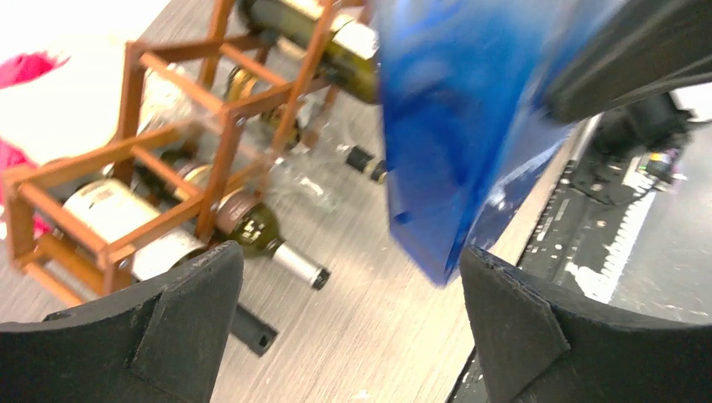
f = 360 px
Q1. What horizontal direction, left or right, takes the rack seen at x=112, y=264 to the wine bottle seen at x=245, y=220 in this picture?
A1. right

Q2. Look at the rack seen at x=112, y=264. Is the wine bottle seen at x=245, y=220 closer to the camera than that, or farther?
A2. farther

